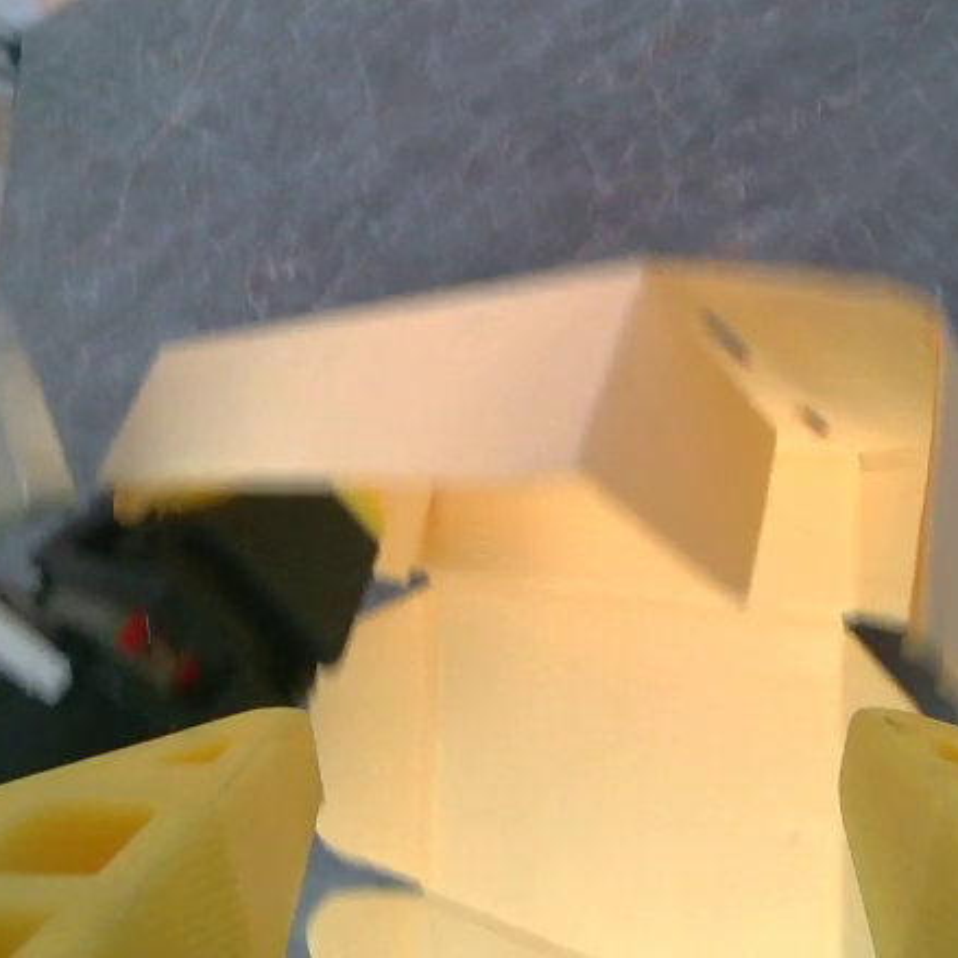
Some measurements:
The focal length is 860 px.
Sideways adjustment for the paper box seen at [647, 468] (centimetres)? 1.0 cm right
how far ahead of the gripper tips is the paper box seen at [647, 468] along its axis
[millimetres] roughly 43 mm
